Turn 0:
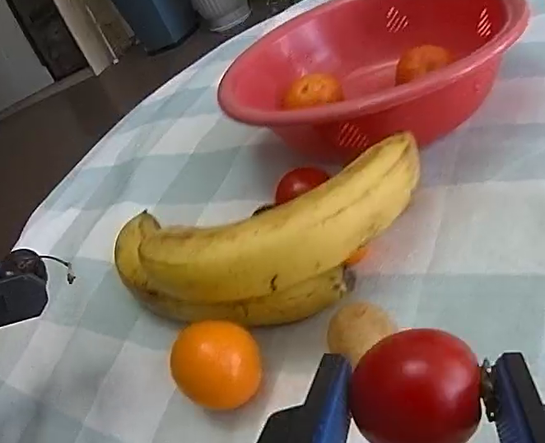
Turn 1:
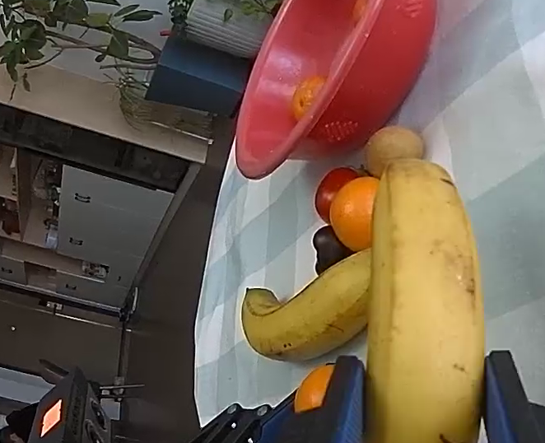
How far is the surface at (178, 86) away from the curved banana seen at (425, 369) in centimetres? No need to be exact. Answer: 268 centimetres.
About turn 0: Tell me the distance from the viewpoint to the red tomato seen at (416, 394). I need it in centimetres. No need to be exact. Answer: 10 centimetres.
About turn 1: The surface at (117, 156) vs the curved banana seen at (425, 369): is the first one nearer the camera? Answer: No.
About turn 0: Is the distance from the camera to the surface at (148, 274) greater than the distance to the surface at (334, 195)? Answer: Yes.
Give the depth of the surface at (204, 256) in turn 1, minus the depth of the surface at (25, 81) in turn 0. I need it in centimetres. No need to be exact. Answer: -64 centimetres.
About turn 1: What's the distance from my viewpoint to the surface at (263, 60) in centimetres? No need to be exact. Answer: 38 centimetres.
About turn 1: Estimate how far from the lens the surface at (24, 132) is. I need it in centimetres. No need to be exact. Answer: 323 centimetres.
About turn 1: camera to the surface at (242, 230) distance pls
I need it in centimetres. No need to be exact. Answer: 48 centimetres.
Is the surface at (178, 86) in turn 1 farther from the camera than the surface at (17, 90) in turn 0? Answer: No.
